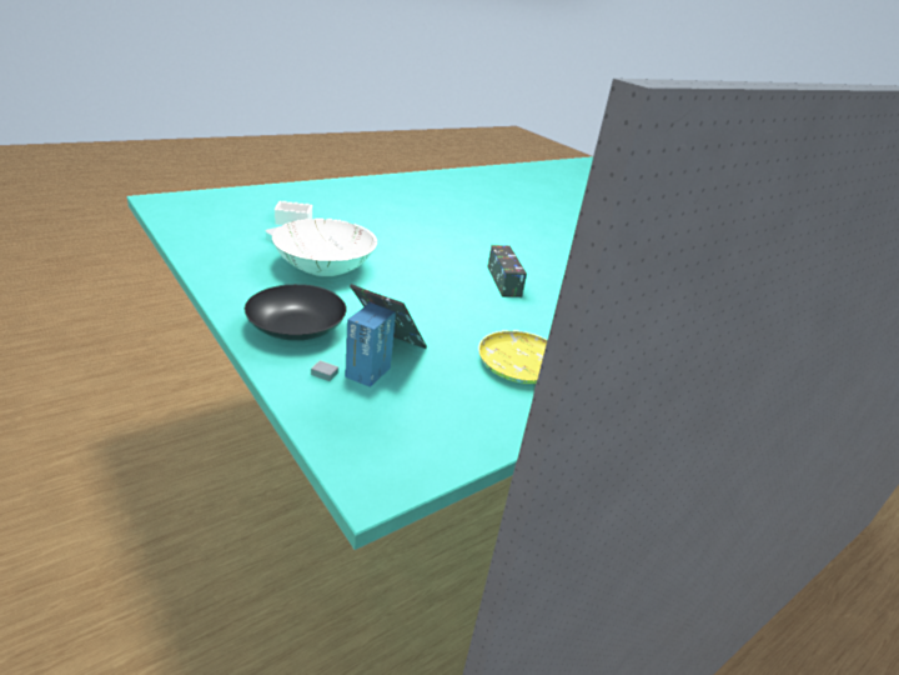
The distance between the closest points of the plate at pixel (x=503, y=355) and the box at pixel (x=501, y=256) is 16.6 cm.
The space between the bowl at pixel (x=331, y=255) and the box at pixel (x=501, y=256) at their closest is 26.0 cm.
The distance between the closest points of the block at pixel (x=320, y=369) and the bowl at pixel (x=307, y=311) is 4.9 cm.
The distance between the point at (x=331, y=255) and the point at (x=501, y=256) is 37.2 cm.
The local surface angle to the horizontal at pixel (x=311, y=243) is 40°.
